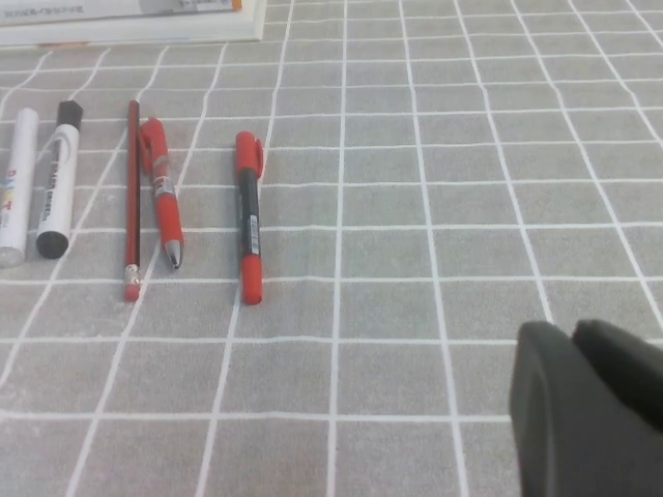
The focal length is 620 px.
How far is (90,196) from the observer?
0.368 m

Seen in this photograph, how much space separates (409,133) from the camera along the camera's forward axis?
40.3cm

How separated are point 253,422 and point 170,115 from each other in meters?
0.255

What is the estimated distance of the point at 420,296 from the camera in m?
0.298

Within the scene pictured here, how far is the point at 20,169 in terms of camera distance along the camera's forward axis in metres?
0.372

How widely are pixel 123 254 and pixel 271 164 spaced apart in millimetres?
107

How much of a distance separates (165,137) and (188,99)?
0.057 metres

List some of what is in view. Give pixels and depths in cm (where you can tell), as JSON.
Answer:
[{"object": "red-and-black pen", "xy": [249, 212], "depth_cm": 34.0}, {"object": "black-capped marker", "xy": [58, 176], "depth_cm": 36.4}, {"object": "white marker", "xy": [16, 186]}, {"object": "red pen", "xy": [162, 191], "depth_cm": 35.4}, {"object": "thin red pencil", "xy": [132, 197], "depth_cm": 36.1}]

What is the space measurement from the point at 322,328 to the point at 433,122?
188mm

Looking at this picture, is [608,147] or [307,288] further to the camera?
[608,147]

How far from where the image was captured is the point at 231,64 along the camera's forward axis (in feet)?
1.585

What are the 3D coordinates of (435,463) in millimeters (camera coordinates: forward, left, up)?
(236, -42, -78)

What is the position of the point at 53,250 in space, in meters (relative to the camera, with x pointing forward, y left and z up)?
(0.327, 0.140, 0.003)

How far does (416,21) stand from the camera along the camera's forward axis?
20.75 inches

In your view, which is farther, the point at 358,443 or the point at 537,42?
the point at 537,42

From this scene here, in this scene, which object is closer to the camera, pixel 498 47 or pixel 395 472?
pixel 395 472

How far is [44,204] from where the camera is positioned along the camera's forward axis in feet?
1.127

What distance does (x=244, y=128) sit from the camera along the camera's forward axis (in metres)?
0.415
